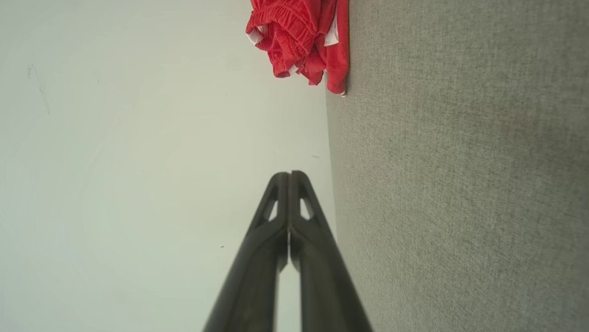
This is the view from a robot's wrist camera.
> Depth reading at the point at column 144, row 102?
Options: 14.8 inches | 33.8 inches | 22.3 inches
22.3 inches
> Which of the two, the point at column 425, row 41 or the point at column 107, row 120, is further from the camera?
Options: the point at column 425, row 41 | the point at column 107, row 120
the point at column 107, row 120
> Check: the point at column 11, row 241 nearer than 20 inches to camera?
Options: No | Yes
No
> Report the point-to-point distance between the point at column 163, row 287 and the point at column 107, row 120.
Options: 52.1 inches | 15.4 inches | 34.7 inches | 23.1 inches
15.4 inches
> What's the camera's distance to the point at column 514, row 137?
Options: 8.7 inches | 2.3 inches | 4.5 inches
4.5 inches
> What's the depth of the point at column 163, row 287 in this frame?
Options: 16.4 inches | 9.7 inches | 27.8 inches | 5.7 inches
27.8 inches
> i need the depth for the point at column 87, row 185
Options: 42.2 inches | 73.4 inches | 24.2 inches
24.2 inches
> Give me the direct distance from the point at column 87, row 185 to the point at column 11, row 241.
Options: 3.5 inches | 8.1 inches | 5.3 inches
8.1 inches
